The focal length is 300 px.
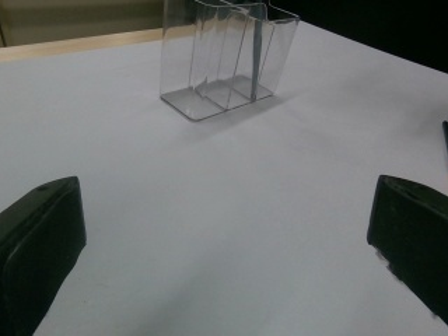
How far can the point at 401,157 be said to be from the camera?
0.305m

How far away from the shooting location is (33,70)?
30.2 centimetres

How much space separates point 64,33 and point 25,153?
56.88 inches

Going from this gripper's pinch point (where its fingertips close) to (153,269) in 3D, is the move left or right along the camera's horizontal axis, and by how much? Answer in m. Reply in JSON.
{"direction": "left", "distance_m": 0.038}

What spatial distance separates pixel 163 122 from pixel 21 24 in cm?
134.6

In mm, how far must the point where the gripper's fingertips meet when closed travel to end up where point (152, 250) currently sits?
82

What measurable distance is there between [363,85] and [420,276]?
1.346ft

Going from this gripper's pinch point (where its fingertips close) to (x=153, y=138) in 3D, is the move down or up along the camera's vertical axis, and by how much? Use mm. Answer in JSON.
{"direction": "up", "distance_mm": 32}

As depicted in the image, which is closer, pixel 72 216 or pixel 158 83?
pixel 72 216

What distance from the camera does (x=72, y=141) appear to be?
22.9 centimetres

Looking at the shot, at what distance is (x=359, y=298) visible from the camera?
0.582 ft

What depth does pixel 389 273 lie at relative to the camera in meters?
0.196

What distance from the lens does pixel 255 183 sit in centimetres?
23.4

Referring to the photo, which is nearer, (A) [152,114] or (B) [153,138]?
(B) [153,138]

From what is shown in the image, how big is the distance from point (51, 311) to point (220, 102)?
21.8cm

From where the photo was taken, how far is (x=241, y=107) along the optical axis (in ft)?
1.059

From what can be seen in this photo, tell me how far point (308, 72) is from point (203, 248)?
0.336 m

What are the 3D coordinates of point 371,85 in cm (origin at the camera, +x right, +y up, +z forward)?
(20.0, 11.2, 43.3)

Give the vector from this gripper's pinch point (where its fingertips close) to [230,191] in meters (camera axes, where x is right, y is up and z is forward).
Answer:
(0.005, -0.009, 0.109)

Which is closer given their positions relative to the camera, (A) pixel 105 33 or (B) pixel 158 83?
(B) pixel 158 83

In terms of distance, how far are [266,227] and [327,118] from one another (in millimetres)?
184

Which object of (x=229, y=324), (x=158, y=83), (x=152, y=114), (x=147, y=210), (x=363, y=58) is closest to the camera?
(x=229, y=324)

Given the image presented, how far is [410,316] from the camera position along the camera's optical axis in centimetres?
17.6

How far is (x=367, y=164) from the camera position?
0.284 metres

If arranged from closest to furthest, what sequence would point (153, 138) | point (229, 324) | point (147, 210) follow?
point (229, 324) < point (147, 210) < point (153, 138)

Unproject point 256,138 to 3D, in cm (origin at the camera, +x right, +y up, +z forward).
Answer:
(2.9, 2.6, 28.2)

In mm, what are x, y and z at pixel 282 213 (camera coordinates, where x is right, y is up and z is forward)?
(40, -32, 216)
